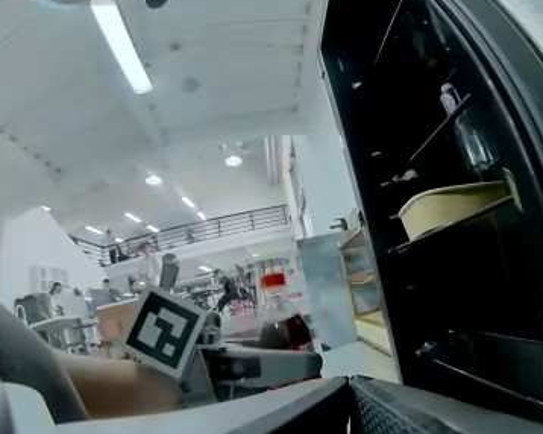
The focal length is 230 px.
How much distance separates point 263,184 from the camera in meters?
5.467

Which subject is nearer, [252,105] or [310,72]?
[310,72]

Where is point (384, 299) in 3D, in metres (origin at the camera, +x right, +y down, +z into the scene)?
(0.194, 0.145, 0.349)

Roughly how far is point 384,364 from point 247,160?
16.893 ft

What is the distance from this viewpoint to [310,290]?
154.0cm

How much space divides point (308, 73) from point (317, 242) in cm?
214.4

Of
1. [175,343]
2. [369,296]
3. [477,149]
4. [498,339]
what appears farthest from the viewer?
[369,296]

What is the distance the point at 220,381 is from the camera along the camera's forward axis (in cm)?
19.4

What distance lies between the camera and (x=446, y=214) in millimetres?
227

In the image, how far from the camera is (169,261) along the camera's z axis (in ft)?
11.214

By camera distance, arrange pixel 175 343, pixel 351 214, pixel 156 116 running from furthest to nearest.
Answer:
pixel 156 116
pixel 351 214
pixel 175 343

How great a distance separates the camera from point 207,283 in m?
5.696

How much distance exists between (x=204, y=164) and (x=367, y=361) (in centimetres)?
531.0

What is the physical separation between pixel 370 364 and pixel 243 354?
3.497ft

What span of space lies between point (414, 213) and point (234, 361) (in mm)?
281

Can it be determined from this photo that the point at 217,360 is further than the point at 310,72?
No

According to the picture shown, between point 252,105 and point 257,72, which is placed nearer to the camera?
point 257,72

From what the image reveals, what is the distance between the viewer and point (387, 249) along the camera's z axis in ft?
1.227

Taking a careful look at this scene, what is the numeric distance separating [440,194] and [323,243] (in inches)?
55.36

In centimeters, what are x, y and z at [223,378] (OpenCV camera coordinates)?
(-5.6, 15.0, 19.4)

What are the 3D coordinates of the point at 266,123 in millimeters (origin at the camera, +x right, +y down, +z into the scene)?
(-119, -1336, 3353)

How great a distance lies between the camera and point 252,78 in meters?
2.781

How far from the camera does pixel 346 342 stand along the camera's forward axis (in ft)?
4.506
